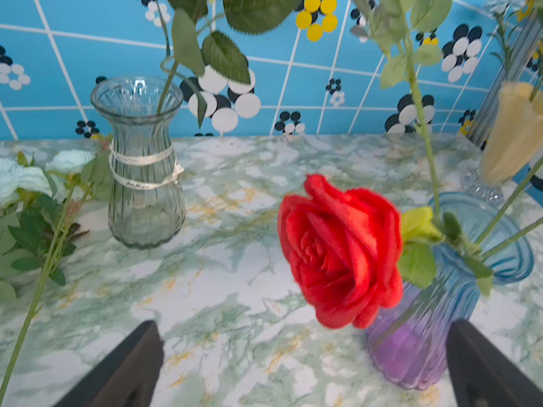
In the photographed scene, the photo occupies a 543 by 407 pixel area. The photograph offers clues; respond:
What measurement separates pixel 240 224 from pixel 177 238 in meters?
0.103

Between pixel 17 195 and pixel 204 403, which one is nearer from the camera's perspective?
pixel 204 403

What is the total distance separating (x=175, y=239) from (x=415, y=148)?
626 millimetres

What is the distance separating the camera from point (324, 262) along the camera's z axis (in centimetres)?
18.3

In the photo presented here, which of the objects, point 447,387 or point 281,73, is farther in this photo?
point 281,73

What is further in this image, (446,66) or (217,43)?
(446,66)

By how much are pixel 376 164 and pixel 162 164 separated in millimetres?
499

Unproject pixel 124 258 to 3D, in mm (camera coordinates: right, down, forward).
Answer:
(-206, 68, 508)

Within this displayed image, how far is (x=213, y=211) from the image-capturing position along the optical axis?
589mm

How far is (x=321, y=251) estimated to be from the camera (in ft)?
0.601

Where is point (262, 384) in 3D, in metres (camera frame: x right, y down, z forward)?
(-0.007, 0.191, 0.420)

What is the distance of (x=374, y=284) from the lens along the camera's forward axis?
165 millimetres

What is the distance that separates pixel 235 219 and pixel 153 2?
36.9cm

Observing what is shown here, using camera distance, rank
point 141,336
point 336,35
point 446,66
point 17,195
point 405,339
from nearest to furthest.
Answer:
point 141,336 < point 405,339 < point 17,195 < point 336,35 < point 446,66

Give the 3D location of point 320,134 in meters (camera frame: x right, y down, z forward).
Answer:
(0.127, -0.165, 0.811)

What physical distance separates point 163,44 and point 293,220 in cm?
52.5

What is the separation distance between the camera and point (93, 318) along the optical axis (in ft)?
1.466

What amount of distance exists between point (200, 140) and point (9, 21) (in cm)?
35.5

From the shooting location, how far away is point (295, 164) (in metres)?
0.711

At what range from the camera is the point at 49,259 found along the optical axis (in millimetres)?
451

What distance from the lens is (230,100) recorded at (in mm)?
693

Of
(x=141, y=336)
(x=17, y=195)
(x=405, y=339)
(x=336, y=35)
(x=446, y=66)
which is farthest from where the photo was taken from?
(x=446, y=66)

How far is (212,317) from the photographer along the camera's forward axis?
1.528 ft
